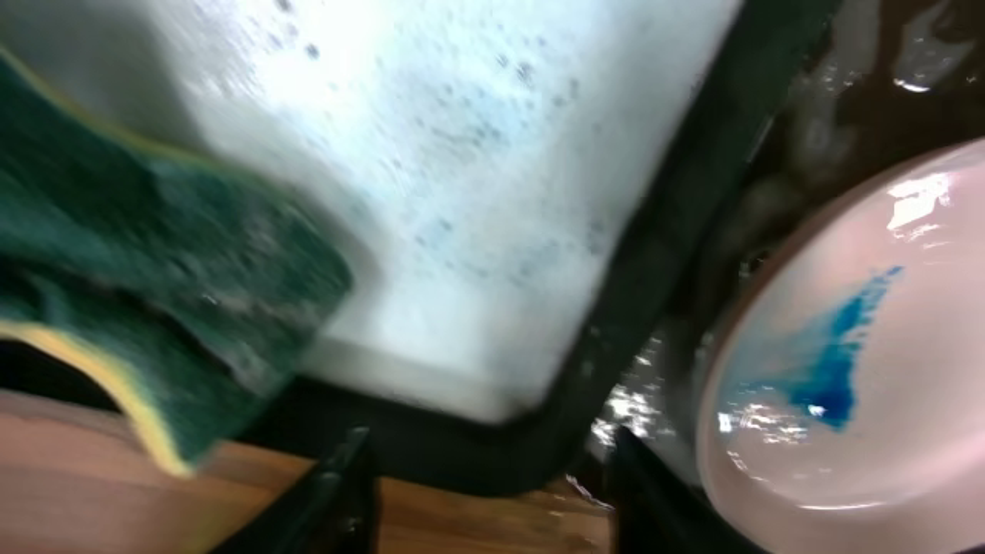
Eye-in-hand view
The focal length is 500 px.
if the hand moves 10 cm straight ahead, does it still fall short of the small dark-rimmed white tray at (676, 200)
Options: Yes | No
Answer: No
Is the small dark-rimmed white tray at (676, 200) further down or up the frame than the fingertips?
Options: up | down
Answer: up
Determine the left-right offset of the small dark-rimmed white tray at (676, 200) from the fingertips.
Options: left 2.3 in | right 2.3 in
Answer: right 2.3 in
